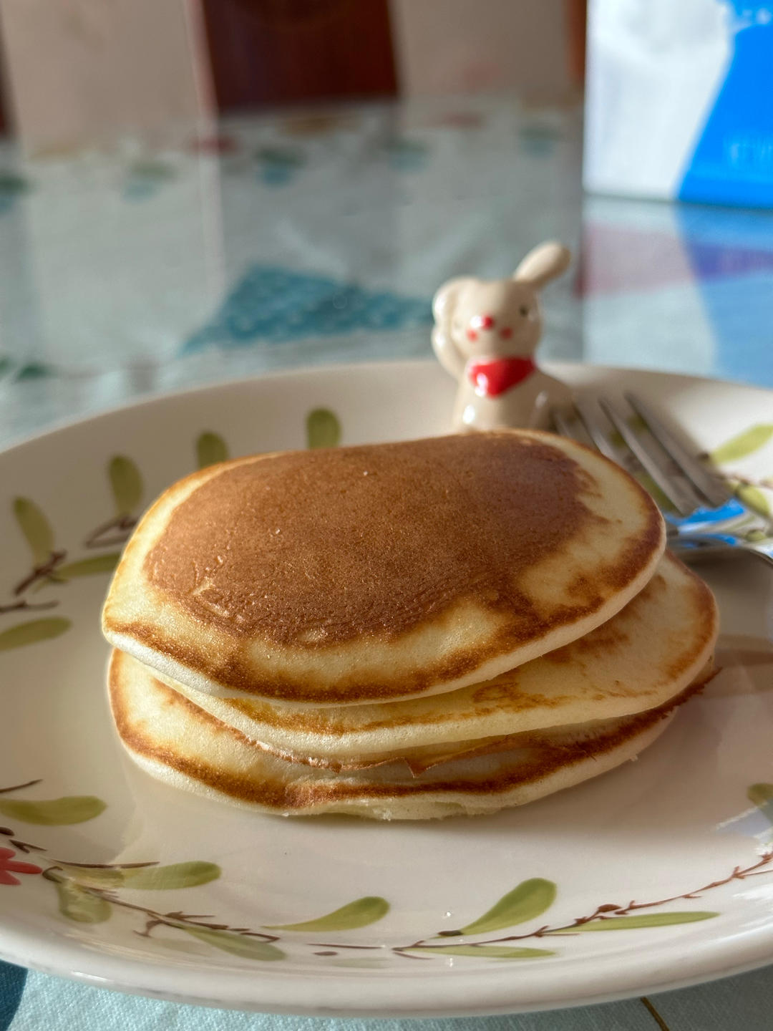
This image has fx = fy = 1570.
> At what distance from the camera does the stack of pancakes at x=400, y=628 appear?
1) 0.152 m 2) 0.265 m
2)
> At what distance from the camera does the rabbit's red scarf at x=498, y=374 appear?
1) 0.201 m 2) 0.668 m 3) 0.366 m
3)
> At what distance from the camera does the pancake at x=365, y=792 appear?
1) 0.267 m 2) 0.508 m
1)
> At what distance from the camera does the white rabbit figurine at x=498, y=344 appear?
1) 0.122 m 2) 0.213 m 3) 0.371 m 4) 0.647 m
3)
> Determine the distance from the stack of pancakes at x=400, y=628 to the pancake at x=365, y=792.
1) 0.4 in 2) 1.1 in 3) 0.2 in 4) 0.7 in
2)
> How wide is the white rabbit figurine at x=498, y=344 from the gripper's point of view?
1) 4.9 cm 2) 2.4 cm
2)
